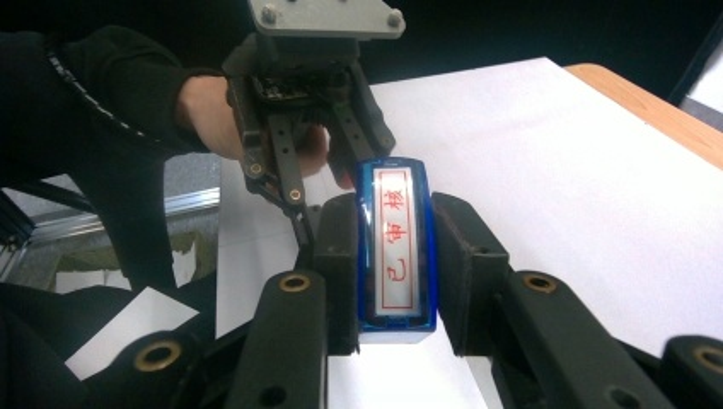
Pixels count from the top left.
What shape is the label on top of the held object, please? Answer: The label is a long, narrow rectangle.
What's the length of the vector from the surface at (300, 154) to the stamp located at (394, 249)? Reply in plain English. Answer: approx 16.8 centimetres
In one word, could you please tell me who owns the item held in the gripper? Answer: Unknown
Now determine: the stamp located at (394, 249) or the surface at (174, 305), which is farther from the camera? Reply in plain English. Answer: Farther: the surface at (174, 305)
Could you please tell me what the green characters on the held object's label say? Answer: The characters are actually red: 已审核.
